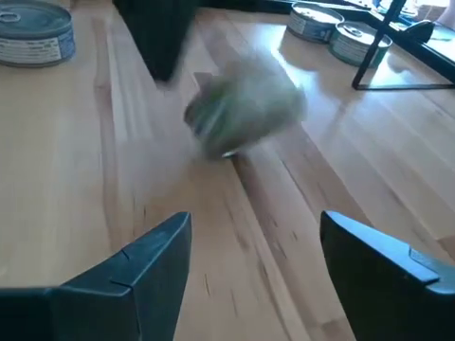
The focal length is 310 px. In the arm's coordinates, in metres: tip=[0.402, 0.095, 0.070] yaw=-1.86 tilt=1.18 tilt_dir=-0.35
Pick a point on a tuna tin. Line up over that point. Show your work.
Tuna tin: pixel (24, 32)
Where the gripper would land: (228, 316)
Gap right in the picture ~ -0.197 m
Gap up in the picture ~ 0.219 m
Picture right, in the arm's axes = (cos(yaw), sin(yaw)) = (cos(-1.86), sin(-1.86)) = (-0.285, -0.958)
Picture up, in the arm's axes = (-sin(yaw), cos(yaw)) = (0.958, -0.285)
Move = gap right * picture right + gap up * picture up = -0.197 * (-0.285, -0.958) + 0.219 * (0.958, -0.285) = (0.266, 0.126) m
Goal = tip + move = (0.402, 0.095) + (0.266, 0.126) = (0.668, 0.221) m
Length of the move = sqrt(0.266**2 + 0.126**2) = 0.294 m
Lined up before moving (within 0.02 m)? 0.294 >= 0.02, so no
